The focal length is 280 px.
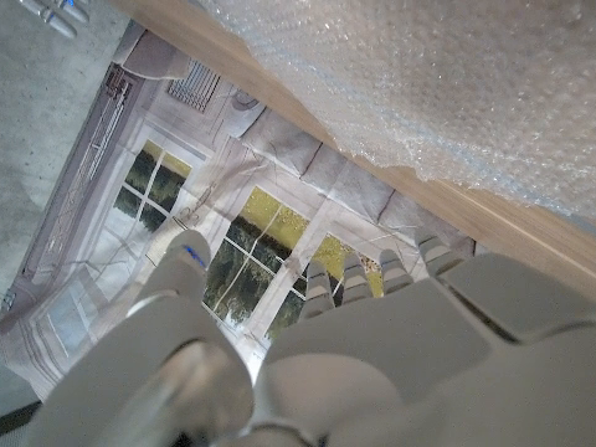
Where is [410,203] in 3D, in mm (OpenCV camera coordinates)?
(224, -37, 529)

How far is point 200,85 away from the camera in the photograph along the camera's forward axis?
0.728 m

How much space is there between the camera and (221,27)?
0.416 metres

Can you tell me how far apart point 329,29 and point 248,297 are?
0.447 m

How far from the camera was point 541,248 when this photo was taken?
0.325m

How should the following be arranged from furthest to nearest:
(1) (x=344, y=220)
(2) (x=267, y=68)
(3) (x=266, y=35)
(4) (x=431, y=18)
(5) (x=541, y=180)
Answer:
(1) (x=344, y=220)
(2) (x=267, y=68)
(3) (x=266, y=35)
(5) (x=541, y=180)
(4) (x=431, y=18)

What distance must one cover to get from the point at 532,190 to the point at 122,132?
89.3 cm

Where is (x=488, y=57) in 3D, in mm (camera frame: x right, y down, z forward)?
(115, -91, 159)

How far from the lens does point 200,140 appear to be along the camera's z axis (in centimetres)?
70.6

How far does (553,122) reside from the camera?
0.545ft

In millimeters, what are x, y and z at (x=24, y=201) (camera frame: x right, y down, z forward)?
(-784, -56, 870)

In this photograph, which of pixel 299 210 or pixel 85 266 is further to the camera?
pixel 85 266

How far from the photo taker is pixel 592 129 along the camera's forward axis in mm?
151

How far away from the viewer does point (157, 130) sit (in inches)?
29.54

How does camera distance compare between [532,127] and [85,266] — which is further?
[85,266]

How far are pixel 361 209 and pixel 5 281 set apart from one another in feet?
3.599

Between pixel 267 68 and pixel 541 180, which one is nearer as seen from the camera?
pixel 541 180

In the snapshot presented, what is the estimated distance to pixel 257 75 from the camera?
0.496 meters

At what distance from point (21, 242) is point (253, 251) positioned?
0.800 m

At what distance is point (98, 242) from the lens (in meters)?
0.789

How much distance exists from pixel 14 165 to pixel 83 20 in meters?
0.403

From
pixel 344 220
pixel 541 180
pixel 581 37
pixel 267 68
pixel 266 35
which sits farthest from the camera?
pixel 344 220

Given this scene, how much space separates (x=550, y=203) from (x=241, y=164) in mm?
573
